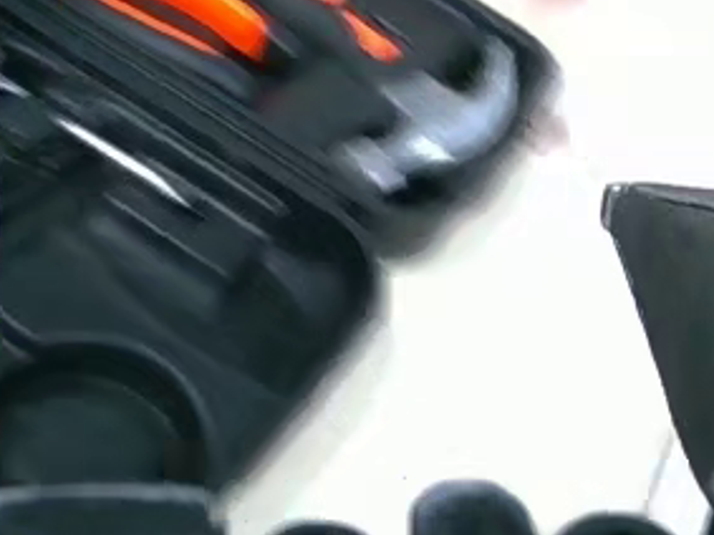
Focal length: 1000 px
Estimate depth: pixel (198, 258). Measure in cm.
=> Approx. 26.2 centimeters.
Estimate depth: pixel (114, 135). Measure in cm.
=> Approx. 27.8 centimeters.
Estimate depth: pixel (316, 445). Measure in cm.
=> Approx. 25.3 centimeters.
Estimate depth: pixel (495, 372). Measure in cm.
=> Approx. 28.5 centimeters.
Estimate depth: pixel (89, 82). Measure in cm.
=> Approx. 28.6 centimeters.
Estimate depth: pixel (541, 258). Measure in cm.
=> Approx. 32.3 centimeters.
